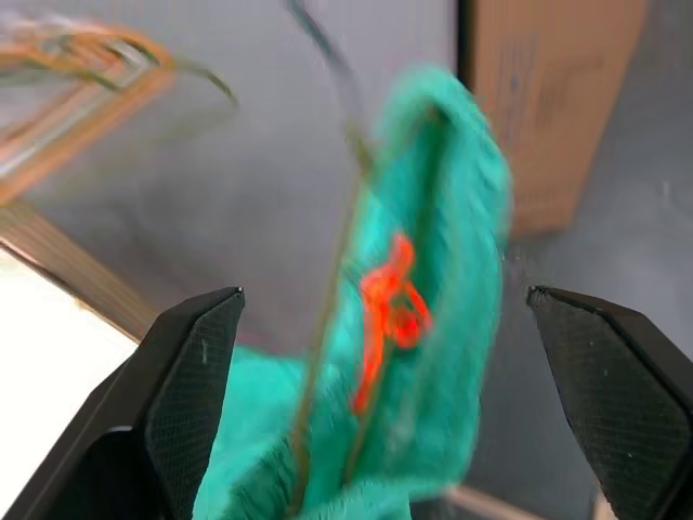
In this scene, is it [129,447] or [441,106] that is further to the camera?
[441,106]

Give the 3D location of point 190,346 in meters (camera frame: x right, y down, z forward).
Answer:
(-0.027, 0.015, 0.076)

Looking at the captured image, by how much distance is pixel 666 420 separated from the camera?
6.4 cm

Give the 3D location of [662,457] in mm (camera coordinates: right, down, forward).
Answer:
(49, 30, 65)

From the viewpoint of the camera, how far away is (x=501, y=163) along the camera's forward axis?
4.85 inches

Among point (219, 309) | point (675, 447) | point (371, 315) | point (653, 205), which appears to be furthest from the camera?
point (653, 205)

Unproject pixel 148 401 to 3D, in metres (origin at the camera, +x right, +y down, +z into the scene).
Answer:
(-0.029, 0.021, 0.063)

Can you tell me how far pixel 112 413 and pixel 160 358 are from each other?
0.46 inches

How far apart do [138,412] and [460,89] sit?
0.11 m

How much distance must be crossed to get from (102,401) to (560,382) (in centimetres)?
8.7

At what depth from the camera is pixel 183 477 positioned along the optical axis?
0.07m

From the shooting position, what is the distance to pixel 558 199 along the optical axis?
2.713ft

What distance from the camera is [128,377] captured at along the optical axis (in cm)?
6.7

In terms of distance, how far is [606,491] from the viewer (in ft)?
0.24

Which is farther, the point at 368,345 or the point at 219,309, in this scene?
the point at 368,345

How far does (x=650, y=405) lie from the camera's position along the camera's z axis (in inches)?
2.66

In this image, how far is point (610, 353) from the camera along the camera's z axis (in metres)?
0.08

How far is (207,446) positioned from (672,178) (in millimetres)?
1150

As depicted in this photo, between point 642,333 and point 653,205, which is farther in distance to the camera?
point 653,205

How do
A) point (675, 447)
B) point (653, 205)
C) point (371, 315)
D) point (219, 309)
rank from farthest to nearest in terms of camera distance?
point (653, 205) > point (371, 315) > point (219, 309) > point (675, 447)

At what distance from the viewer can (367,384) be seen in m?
0.13

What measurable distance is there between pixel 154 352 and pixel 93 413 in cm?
1.3
